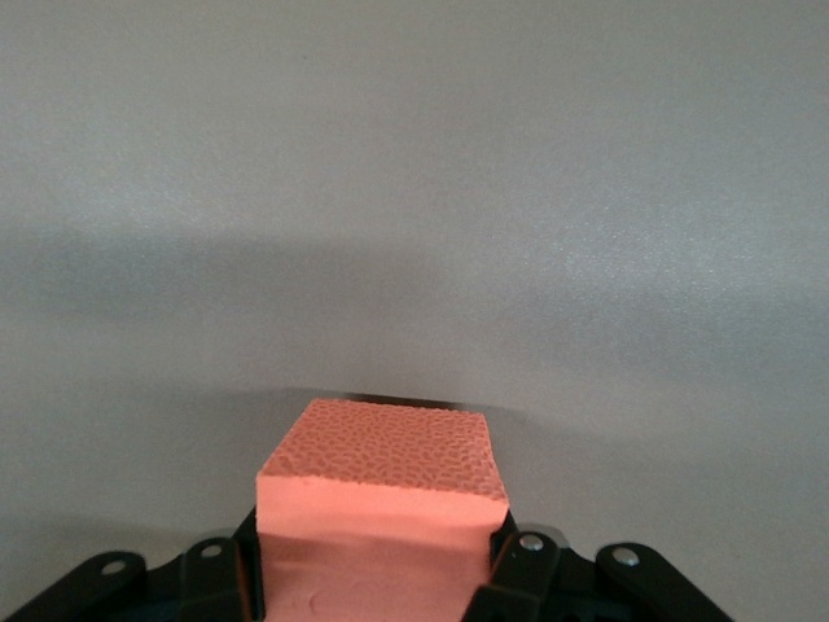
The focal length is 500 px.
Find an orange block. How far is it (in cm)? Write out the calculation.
Position in the image: (381, 499)
Opposite edges: (257, 510), (507, 510)
Size in the image = 507 - 257 = 250 px
Physical size ≈ 5.7 cm
Depth = focal length * physical size / size in the image = 500 * 5.7 / 250 = 11.4 cm
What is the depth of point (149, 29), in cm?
17.8
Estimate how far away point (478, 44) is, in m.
0.179
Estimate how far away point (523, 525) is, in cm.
19.5
